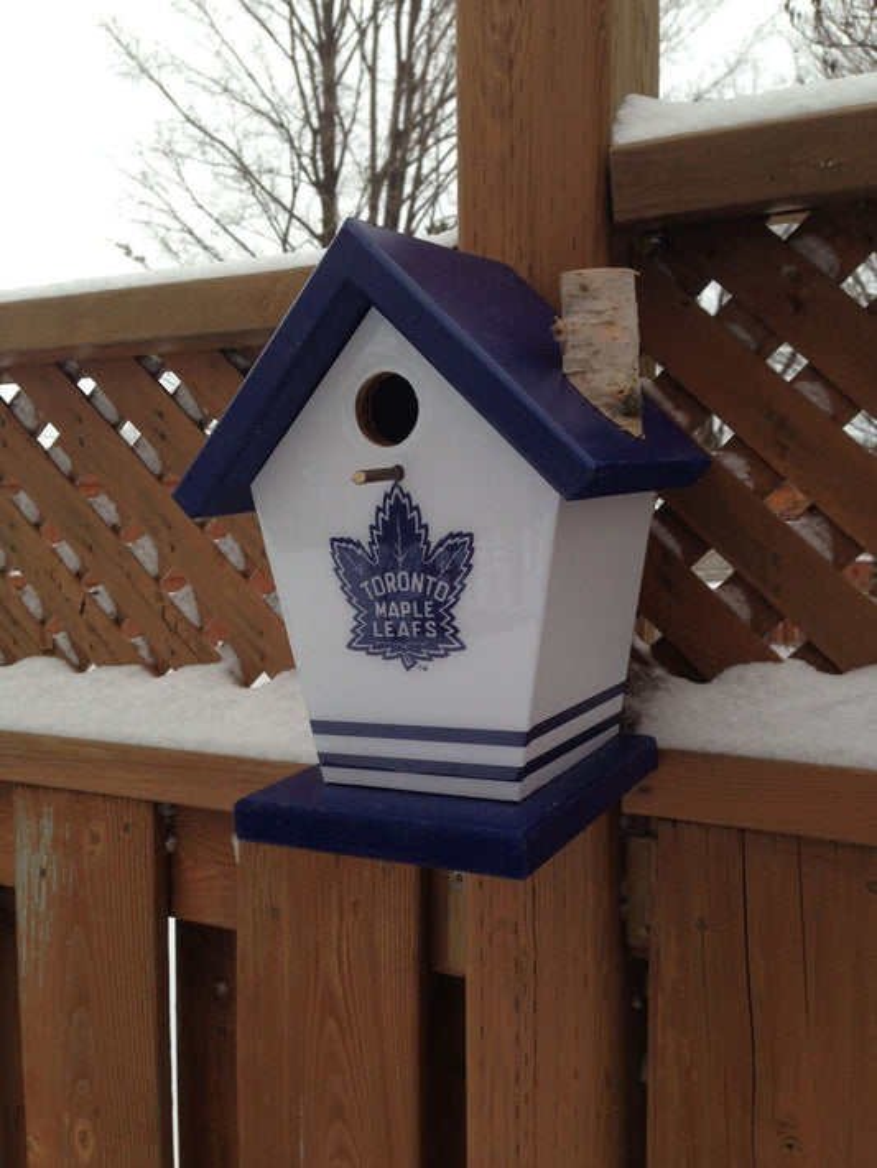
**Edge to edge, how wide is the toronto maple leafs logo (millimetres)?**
59

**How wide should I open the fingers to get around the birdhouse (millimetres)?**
202

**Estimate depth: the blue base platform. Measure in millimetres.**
669

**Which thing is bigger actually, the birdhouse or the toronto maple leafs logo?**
birdhouse

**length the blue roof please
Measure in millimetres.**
199

